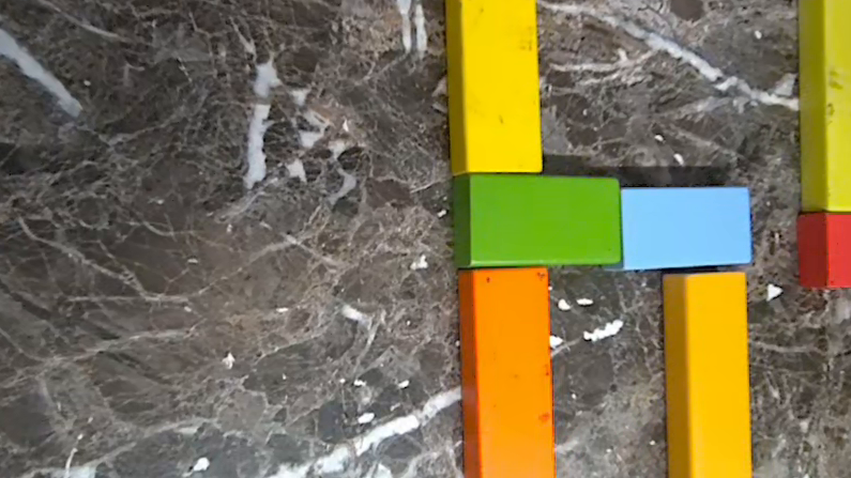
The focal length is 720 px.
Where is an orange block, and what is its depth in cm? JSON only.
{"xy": [507, 354], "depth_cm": 24.8}
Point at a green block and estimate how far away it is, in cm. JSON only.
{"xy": [529, 220], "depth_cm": 25.0}
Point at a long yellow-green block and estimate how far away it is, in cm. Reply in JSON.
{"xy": [835, 16], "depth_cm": 30.3}
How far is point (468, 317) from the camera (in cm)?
25.0
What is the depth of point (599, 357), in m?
0.28
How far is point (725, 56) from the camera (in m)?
0.30
